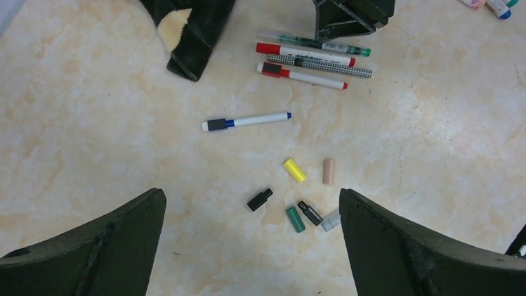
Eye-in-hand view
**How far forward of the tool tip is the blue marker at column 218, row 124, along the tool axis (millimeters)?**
192mm forward.

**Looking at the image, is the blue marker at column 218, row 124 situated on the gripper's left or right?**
Left for the blue marker at column 218, row 124.

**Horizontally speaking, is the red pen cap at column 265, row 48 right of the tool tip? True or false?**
true

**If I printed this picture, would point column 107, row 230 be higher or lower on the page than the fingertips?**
In the picture, point column 107, row 230 appears lower than the fingertips.

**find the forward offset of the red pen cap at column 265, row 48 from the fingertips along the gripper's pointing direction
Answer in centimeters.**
26.7cm or so.

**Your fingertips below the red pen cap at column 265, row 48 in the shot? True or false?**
True.

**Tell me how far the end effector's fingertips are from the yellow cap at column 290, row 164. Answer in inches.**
Around 8.8in, I'd say.

